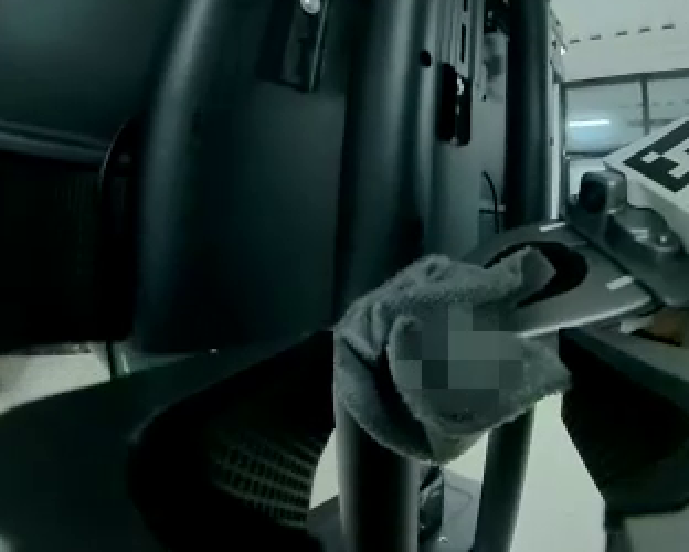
Between the TV stand at pixel (x=409, y=60) and the point at (x=305, y=219), the one closer to the camera is the TV stand at pixel (x=409, y=60).
Between the point at (x=634, y=292) and the point at (x=248, y=202), the one closer to the camera is the point at (x=634, y=292).
Relative to the camera, the point at (x=637, y=45) sits at a depth of one hundred eighty-five centimetres.
Of the two, the point at (x=149, y=109) and the point at (x=290, y=243), the farther is the point at (x=290, y=243).
In this image, the depth of the point at (x=334, y=5) is roughly twenty-one centimetres.
